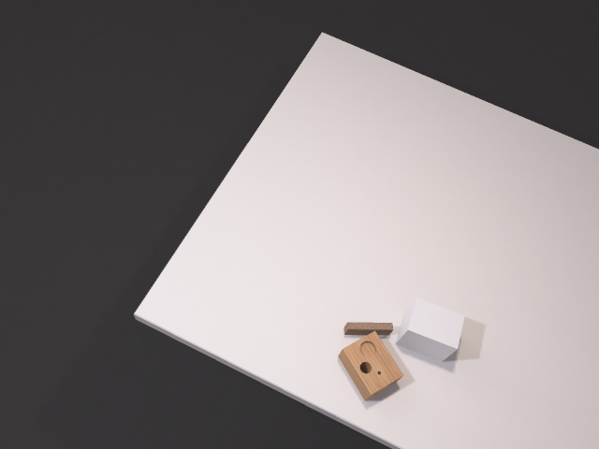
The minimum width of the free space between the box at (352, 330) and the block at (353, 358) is 0.6 cm.
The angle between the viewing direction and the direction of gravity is 30°.
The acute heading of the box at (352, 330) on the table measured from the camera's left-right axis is 2°.
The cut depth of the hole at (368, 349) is 0.7 cm.
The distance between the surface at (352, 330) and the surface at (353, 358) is 5.9 cm.
